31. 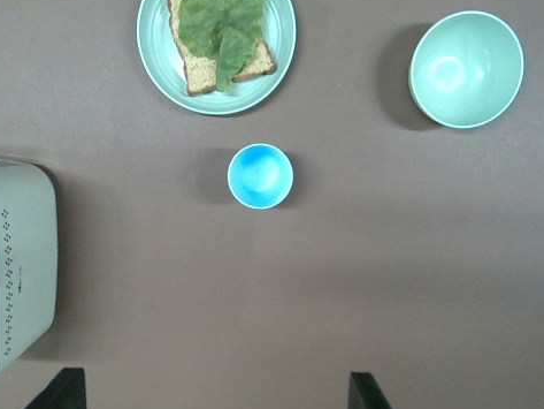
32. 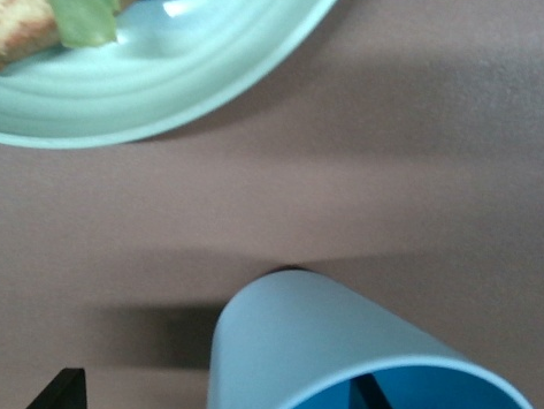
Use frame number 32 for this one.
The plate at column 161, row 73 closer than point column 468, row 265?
Yes.
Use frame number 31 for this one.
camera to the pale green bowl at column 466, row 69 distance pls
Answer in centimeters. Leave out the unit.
59
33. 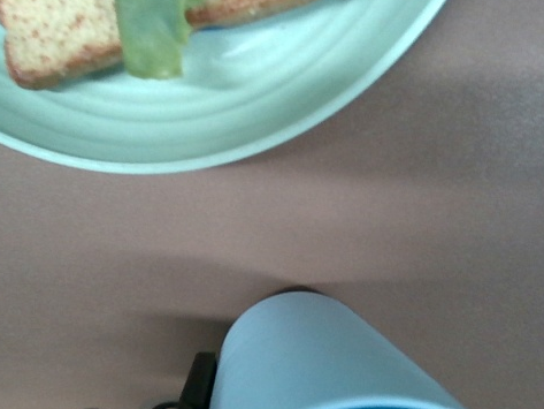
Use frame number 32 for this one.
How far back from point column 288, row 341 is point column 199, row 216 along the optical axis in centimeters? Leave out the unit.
5
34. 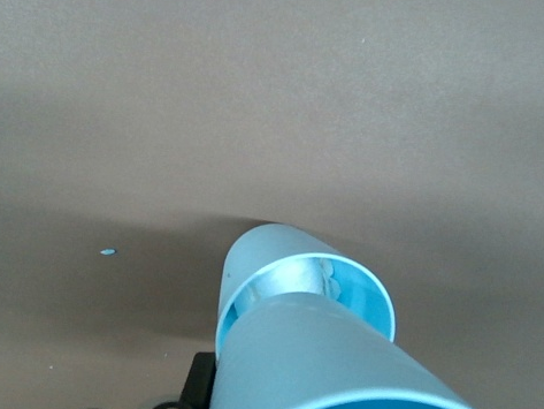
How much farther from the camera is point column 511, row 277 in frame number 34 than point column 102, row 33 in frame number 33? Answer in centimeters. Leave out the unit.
16
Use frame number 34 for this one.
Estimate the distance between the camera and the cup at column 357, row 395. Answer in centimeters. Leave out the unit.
10
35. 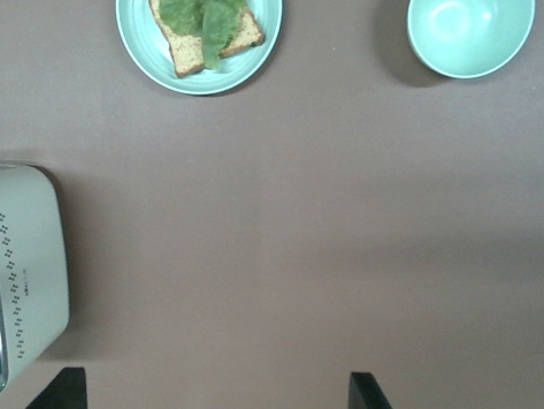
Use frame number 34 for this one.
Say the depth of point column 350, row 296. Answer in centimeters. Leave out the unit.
24
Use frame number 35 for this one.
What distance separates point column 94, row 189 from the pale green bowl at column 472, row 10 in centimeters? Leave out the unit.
52
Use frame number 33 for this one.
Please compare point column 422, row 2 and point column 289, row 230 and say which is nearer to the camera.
point column 422, row 2
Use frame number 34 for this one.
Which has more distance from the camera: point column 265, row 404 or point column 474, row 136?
point column 474, row 136
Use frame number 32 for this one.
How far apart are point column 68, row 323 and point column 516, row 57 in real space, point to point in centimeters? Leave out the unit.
19
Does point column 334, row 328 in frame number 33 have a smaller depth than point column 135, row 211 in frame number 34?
Yes.
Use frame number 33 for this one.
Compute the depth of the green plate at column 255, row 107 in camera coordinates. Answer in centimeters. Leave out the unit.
14
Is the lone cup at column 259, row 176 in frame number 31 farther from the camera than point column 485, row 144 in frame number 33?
Yes.
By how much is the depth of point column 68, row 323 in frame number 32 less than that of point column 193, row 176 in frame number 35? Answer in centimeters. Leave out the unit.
42
